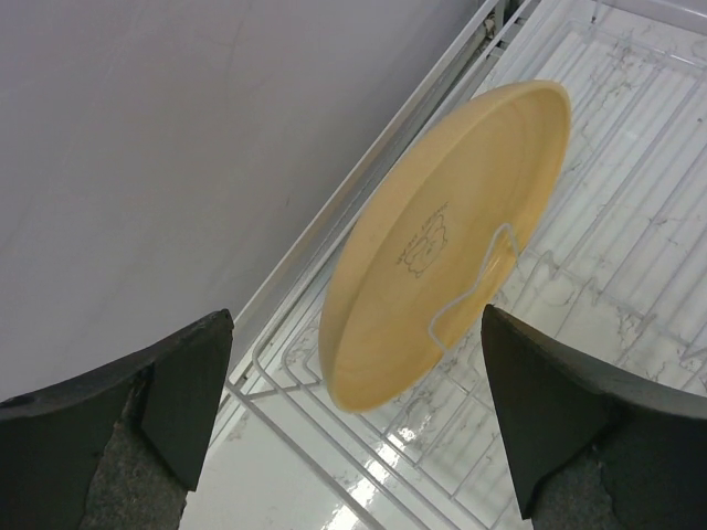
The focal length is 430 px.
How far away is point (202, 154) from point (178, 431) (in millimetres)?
188

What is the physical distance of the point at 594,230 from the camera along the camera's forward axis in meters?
0.327

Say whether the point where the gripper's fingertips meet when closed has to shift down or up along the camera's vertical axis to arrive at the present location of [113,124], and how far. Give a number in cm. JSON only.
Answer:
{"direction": "up", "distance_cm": 8.5}

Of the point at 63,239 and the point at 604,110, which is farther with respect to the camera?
the point at 604,110

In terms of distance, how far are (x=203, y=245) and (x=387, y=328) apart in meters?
0.140

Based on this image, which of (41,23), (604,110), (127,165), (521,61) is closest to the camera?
(41,23)

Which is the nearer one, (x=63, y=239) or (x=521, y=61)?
(x=63, y=239)

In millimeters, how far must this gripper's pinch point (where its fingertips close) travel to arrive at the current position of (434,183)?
89

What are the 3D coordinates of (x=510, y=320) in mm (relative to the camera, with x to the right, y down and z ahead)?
(44, 16, 125)

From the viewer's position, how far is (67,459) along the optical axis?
2.59 inches

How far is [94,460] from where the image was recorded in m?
0.072

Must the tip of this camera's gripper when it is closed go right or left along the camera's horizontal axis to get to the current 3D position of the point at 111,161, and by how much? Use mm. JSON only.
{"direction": "left", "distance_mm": 121}

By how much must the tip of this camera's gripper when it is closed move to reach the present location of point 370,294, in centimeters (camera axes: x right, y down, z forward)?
(0.7, -0.4, 7.1)

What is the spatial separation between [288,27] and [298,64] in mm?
25

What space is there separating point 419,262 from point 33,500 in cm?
20.4

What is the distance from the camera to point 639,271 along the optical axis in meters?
0.312

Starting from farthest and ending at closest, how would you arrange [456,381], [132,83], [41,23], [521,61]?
[521,61]
[456,381]
[132,83]
[41,23]

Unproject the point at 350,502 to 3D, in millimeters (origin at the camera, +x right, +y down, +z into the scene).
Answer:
(-7, 176, 320)

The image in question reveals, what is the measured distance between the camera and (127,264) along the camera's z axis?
0.829 feet

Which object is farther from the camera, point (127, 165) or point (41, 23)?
point (127, 165)

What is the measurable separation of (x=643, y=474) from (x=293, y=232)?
1.073 ft

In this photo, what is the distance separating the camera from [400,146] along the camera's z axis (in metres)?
0.381

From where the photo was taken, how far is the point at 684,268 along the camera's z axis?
30.5 cm

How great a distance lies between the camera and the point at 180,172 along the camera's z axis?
0.812 ft

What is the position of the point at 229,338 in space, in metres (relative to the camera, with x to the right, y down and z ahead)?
(-0.044, 0.024, 0.145)

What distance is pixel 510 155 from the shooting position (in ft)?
0.777

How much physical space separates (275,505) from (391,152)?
0.304 m
